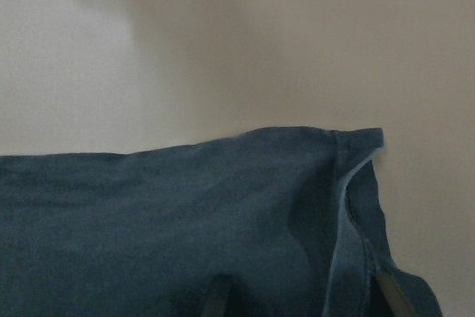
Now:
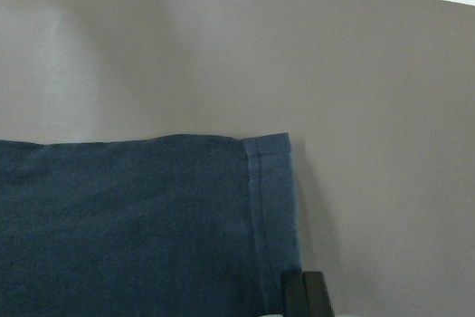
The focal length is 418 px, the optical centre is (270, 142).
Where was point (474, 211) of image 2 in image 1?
out of view
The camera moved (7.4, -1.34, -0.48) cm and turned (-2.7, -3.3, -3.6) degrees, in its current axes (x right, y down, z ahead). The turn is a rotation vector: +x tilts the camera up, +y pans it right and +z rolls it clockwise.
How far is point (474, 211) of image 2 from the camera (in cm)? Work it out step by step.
In image 1: out of view, so can't triangulate
Depth ≈ 23.1 cm
